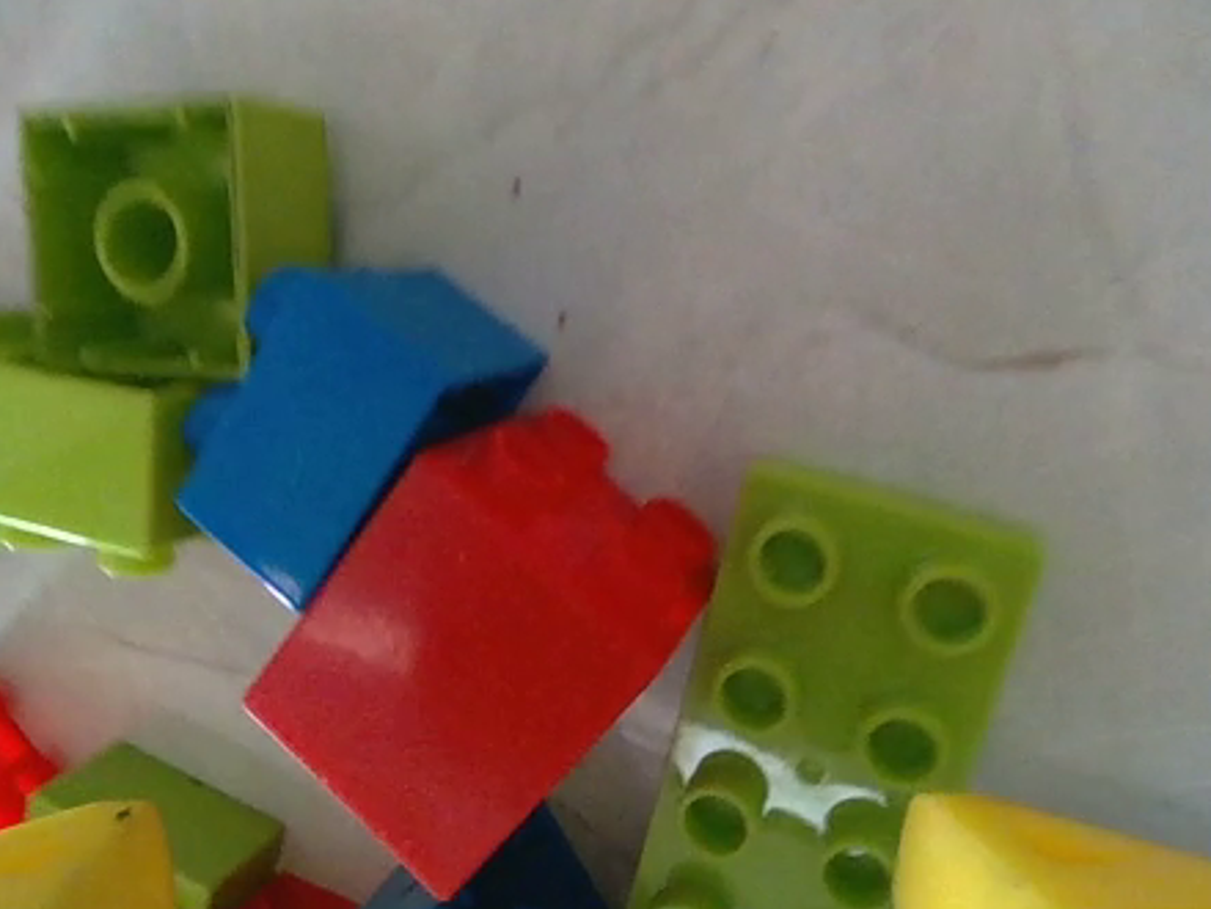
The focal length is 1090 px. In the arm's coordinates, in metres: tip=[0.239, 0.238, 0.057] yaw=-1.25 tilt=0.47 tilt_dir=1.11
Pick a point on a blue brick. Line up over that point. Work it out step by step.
Blue brick: at (348, 403)
Where the gripper would land: (581, 783)
Offset right in the picture ~ -0.024 m
Offset up in the picture ~ 0.038 m
Picture right, in the arm's axes = (cos(yaw), sin(yaw)) = (cos(-1.25), sin(-1.25)) = (0.315, -0.949)
Picture up, in the arm's axes = (-sin(yaw), cos(yaw)) = (0.949, 0.315)
Move = offset right * picture right + offset up * picture up = -0.024 * (0.315, -0.949) + 0.038 * (0.949, 0.315) = (0.029, 0.035) m
New position = tip + move = (0.239, 0.238) + (0.029, 0.035) = (0.268, 0.273) m
Length of the move = sqrt(0.029**2 + 0.035**2) = 0.045 m
Lined up before the move (within 0.02 m)? 0.045 >= 0.02, so no
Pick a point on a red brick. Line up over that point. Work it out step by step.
Red brick: at (472, 634)
Where the gripper would land: (581, 783)
Offset right in the picture ~ -0.012 m
Offset up in the picture ~ 0.015 m
Picture right, in the arm's axes = (cos(yaw), sin(yaw)) = (cos(-1.25), sin(-1.25)) = (0.315, -0.949)
Picture up, in the arm's axes = (-sin(yaw), cos(yaw)) = (0.949, 0.315)
Move = offset right * picture right + offset up * picture up = -0.012 * (0.315, -0.949) + 0.015 * (0.949, 0.315) = (0.010, 0.016) m
New position = tip + move = (0.239, 0.238) + (0.010, 0.016) = (0.249, 0.254) m
Length of the move = sqrt(0.010**2 + 0.016**2) = 0.019 m
Lined up before the move (within 0.02 m)? 0.019 < 0.02, so yes
